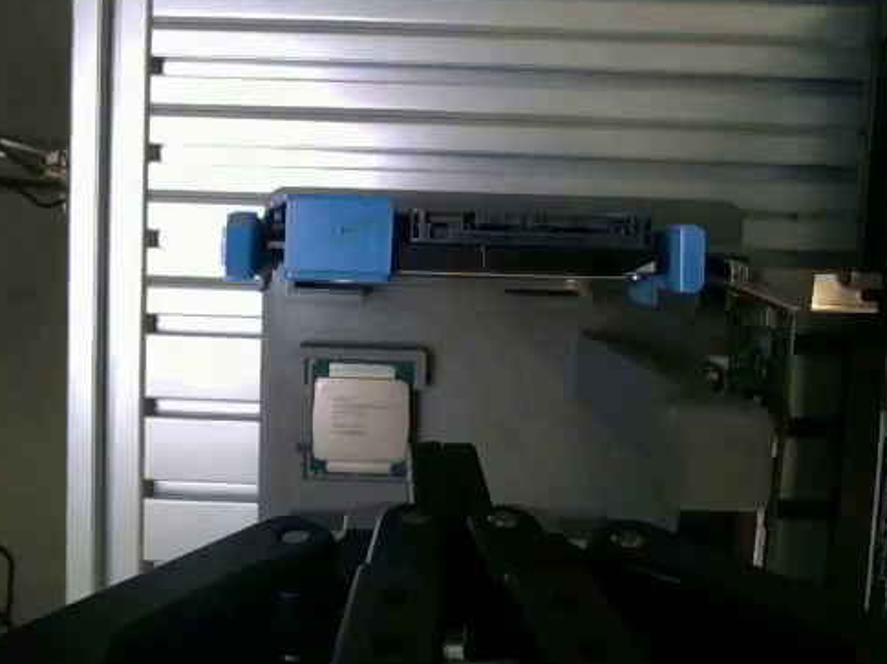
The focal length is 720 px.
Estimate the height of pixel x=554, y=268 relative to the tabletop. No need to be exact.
~16 cm
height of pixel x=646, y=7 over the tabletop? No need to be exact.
~0 cm
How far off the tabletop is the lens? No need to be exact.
~33 cm
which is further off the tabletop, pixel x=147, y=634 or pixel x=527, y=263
pixel x=147, y=634
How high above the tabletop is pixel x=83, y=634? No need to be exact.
~26 cm
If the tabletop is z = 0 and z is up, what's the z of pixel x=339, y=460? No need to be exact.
~2 cm
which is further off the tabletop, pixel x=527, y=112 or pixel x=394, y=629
pixel x=394, y=629
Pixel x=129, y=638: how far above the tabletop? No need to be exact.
~26 cm
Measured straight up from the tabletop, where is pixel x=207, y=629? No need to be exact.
~25 cm
